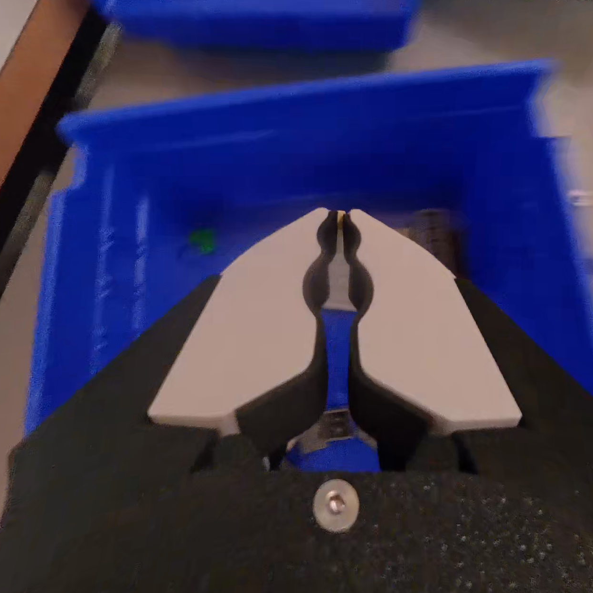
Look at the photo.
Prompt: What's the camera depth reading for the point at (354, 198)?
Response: Roughly 0.249m

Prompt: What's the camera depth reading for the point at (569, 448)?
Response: Roughly 0.059m

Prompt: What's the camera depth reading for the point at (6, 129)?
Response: Roughly 0.255m

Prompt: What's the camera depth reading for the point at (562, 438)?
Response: Roughly 0.060m

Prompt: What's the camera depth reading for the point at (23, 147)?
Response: Roughly 0.301m

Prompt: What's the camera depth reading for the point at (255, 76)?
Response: Roughly 0.277m

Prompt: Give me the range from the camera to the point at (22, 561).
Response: Roughly 0.057m

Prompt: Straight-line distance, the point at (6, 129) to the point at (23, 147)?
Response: Roughly 0.051m

